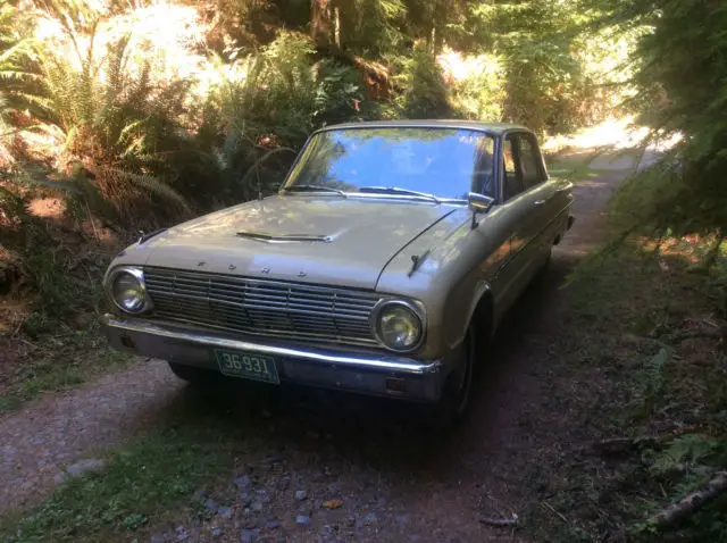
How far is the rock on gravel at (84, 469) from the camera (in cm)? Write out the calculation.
Edges: (60, 477), (103, 459)
Physical span ≈ 25.4 cm
Span in pixels = sqrt((103 - 60)^2 + (477 - 459)^2) = 47 px
Focal length ≈ 590 px
Depth = focal length * physical span / span in pixels = 590 * 25.4 / 47 = 318.9 cm
